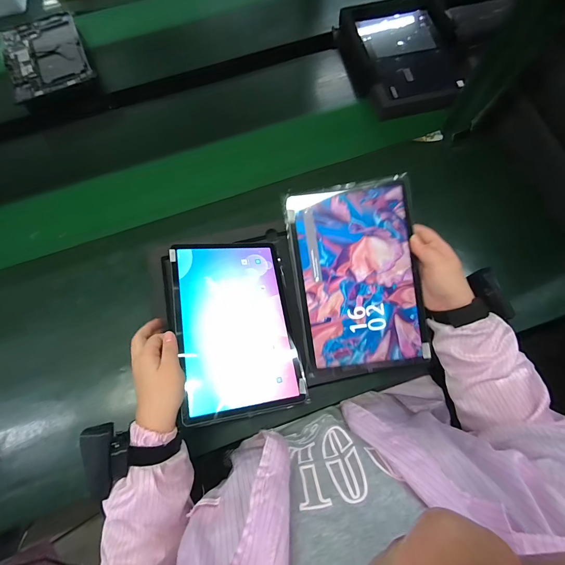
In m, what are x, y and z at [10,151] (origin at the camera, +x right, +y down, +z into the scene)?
(-0.463, -0.223, 0.526)

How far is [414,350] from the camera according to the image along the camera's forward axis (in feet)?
1.409

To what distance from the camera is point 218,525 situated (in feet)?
0.894

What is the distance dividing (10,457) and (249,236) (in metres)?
0.482

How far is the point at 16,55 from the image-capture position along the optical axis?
67.5cm

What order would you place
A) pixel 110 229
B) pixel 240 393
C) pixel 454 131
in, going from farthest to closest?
1. pixel 110 229
2. pixel 454 131
3. pixel 240 393

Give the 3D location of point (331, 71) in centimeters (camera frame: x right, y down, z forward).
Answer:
(11.4, -49.6, 72.6)

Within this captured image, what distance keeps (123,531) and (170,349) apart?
0.633 ft

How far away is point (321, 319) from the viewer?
442 mm

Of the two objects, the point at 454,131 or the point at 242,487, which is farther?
the point at 454,131

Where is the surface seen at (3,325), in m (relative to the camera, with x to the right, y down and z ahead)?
(-0.467, 0.073, 0.517)

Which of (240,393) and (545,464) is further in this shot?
(240,393)

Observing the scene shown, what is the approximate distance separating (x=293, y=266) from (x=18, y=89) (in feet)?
2.320

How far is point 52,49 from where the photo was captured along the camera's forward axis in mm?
681

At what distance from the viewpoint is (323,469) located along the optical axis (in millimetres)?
307

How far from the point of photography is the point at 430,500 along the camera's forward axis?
0.232 meters

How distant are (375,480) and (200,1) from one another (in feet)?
3.383

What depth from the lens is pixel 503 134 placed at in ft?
1.794

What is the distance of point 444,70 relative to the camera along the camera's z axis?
64.1 centimetres

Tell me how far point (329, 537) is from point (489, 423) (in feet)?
0.883

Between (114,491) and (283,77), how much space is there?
83.9 centimetres

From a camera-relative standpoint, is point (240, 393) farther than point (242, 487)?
Yes

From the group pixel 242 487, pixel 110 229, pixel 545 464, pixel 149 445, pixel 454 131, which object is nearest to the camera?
pixel 545 464
